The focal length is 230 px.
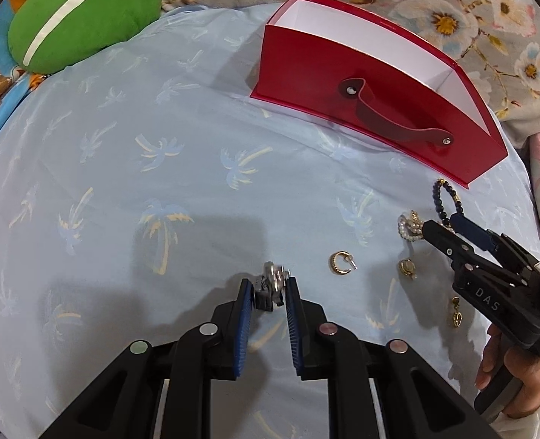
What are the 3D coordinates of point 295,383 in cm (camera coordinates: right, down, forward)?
(1.7, 10.7, 12.4)

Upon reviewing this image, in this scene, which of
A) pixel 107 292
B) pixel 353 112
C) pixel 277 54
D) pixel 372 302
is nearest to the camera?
pixel 107 292

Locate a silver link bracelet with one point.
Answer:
(274, 281)

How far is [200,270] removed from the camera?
147mm

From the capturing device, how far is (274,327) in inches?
5.47

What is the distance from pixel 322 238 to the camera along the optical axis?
0.17 meters

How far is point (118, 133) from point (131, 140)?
0.076 ft

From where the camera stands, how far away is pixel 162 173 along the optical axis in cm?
17.3

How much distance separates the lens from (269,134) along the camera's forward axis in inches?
8.21

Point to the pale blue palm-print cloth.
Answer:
(154, 160)

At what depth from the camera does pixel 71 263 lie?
0.13 m

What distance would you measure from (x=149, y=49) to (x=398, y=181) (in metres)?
0.41

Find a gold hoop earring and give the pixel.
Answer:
[333,263]

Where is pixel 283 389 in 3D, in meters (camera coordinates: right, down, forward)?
(0.009, 0.110, 0.121)

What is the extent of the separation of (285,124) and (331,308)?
0.567 feet

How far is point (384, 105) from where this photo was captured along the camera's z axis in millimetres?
197

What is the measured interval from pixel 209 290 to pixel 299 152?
140mm

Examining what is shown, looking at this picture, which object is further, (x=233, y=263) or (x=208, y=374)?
(x=233, y=263)

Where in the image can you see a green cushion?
(79, 20)

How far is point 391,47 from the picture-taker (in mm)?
295

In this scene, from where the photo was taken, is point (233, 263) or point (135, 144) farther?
point (135, 144)
